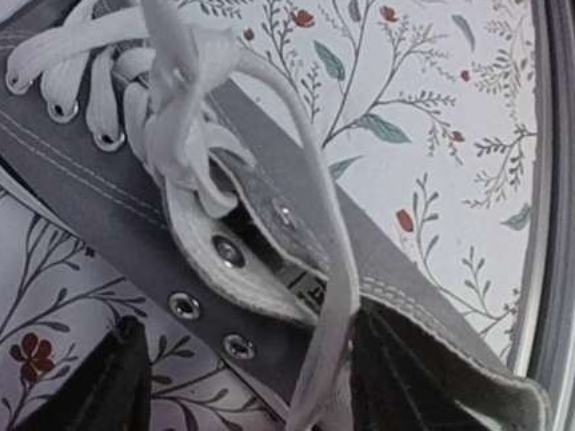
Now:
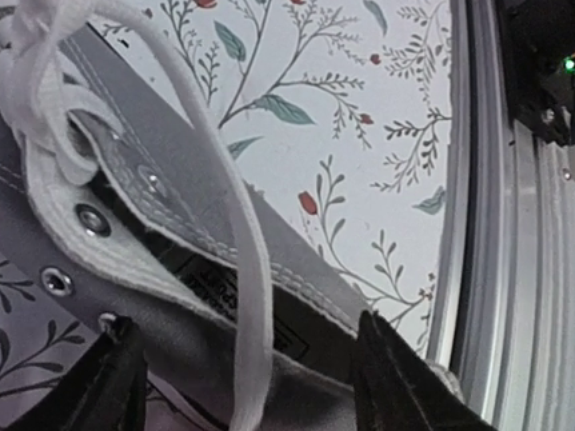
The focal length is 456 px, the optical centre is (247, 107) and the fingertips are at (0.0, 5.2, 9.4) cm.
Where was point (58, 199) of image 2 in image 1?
[198, 234]
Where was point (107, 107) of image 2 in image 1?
[236, 139]
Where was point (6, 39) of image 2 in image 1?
[132, 73]
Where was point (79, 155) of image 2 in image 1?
[219, 192]
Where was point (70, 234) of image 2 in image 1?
[212, 267]
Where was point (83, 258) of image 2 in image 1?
[226, 290]
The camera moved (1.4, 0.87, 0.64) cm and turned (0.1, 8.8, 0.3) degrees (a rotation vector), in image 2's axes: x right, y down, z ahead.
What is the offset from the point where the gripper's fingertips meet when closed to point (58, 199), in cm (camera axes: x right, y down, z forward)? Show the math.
Same point in image 1: (198, 234)
Lens distortion: too large to triangulate
Depth ~ 8.7 cm
Right of the camera ~ -3.9 cm
Down from the camera ~ 1.9 cm
From the fingertips = (right, down, depth) - fingertips = (-3.9, 1.9, 8.7) - (0.0, 5.2, 9.4) = (-3.9, -3.3, -0.7) cm
Would closing now pinch that exact spot? no
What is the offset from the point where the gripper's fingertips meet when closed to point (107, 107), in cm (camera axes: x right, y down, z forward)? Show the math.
Same point in image 1: (236, 139)
Lens distortion: too large to triangulate
Depth ~ 10.8 cm
Right of the camera = (x - centre x) * depth / focal length = (107 - 247) * 10.8 / 456 = -3.3 cm
Down from the camera = (y - centre y) * depth / focal length = (107 - 107) * 10.8 / 456 = 0.0 cm
From the fingertips = (right, down, depth) - fingertips = (-3.3, 0.0, 10.8) - (0.0, 5.2, 9.4) = (-3.3, -5.2, 1.4) cm
Would closing now pinch that exact spot? no
